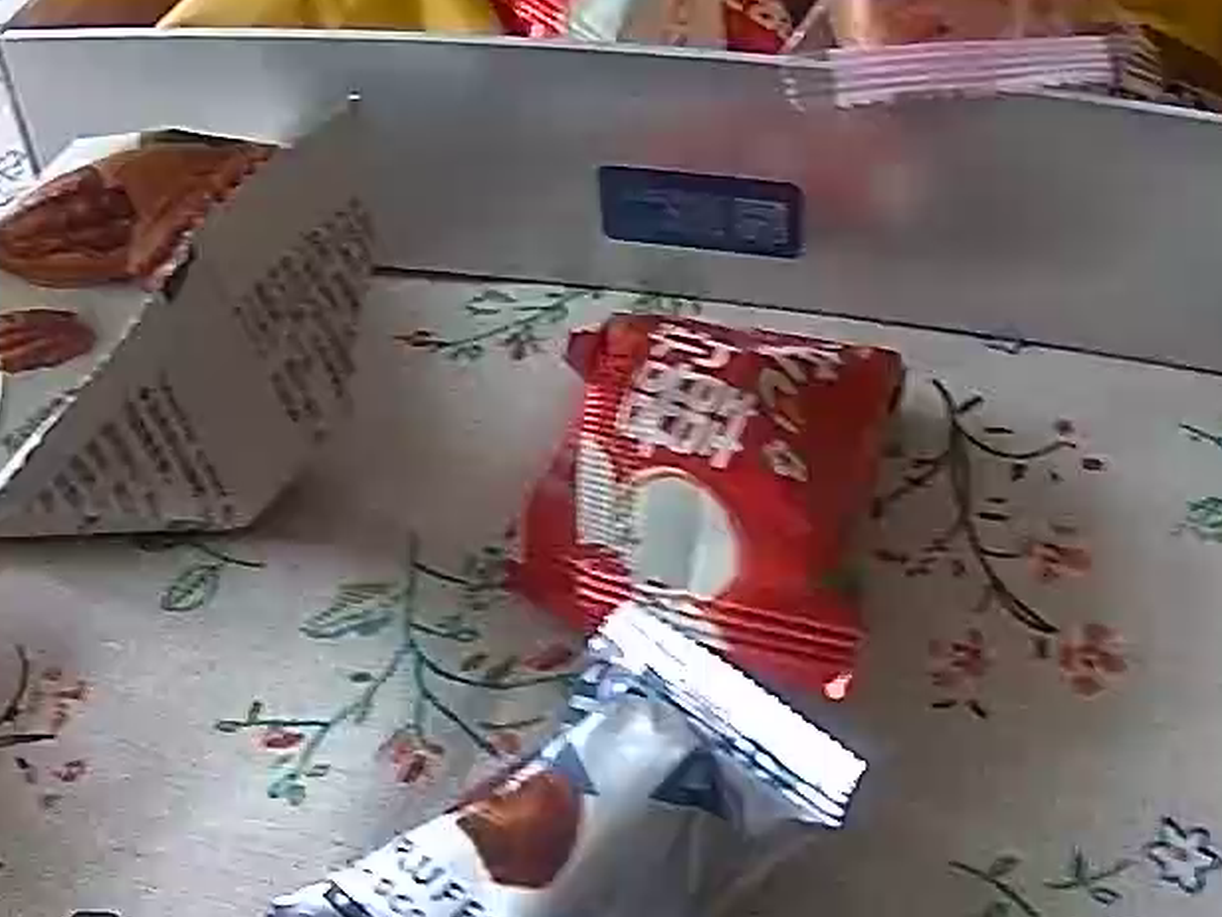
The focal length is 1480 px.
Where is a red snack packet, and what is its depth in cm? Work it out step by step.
Position in the image: (717, 482)
Edge pixels: (540, 475), (863, 526)
Size in pixels = √((863 − 540)² + (526 − 475)²) = 327 px
True size ≈ 4.0 cm
Distance = focal length × true size / size in pixels = 1480 × 4.0 / 327 = 18.1 cm
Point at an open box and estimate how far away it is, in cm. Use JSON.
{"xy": [1015, 195], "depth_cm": 20.6}
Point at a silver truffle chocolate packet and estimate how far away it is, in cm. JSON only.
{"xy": [569, 898], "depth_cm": 14.5}
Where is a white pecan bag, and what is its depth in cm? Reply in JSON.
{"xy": [143, 353], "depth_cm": 17.8}
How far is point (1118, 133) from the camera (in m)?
0.194
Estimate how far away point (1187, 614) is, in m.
0.190
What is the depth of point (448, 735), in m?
0.181
